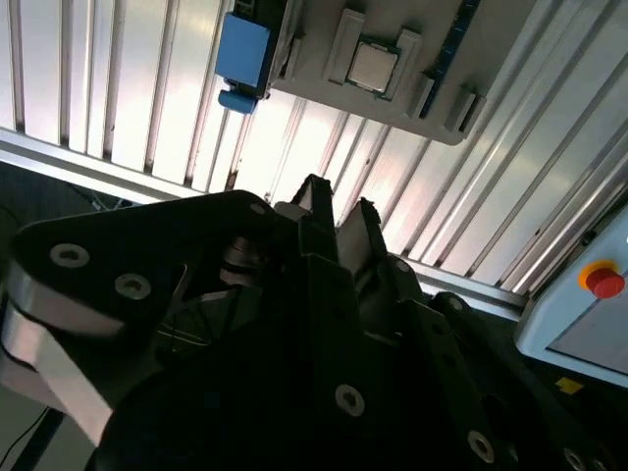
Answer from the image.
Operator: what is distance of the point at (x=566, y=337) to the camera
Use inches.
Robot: Roughly 17.0 in from the viewpoint.
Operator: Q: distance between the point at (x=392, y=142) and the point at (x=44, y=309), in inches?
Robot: Around 13.1 in, point to point.
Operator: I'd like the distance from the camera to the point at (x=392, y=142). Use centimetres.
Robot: Somewhere near 36.0 cm.
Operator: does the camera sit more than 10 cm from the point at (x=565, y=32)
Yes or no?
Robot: Yes
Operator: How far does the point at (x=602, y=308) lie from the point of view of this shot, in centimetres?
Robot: 41.0 cm from the camera.
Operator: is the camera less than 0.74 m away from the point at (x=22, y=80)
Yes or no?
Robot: Yes
